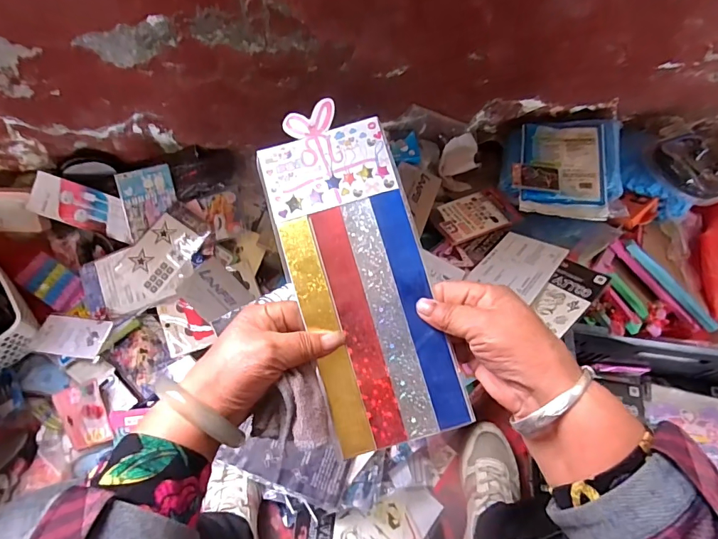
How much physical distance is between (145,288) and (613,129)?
951 millimetres

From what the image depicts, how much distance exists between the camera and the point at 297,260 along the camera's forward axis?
336 millimetres

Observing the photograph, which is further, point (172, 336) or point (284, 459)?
point (172, 336)

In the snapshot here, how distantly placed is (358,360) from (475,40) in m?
0.63

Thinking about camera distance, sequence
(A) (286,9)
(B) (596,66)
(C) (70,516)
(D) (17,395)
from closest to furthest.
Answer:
(C) (70,516), (A) (286,9), (D) (17,395), (B) (596,66)

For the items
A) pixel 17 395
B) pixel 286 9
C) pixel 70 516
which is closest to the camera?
pixel 70 516

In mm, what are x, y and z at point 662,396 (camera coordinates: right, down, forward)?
(531, 222, 753)

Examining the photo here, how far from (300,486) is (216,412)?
41.7 cm

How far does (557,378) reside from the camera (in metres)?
0.27

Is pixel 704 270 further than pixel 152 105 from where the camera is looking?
Yes

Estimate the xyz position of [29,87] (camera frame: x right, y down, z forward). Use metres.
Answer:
(-0.523, -0.289, 0.682)

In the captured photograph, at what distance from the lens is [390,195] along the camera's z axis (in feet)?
1.13

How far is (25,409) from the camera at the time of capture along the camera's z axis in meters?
0.72

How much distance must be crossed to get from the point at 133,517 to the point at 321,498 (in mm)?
438

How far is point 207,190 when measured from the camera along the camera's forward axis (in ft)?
2.75

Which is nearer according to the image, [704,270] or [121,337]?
[121,337]

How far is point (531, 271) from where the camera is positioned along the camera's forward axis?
0.72 m

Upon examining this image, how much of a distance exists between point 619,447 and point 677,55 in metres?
0.89

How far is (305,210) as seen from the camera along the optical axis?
34.5 centimetres

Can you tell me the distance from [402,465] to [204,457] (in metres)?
0.45

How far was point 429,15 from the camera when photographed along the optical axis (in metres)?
0.66

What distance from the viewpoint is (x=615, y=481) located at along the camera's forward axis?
251 mm

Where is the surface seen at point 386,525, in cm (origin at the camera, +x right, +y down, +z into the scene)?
(4.3, 40.3, 67.6)
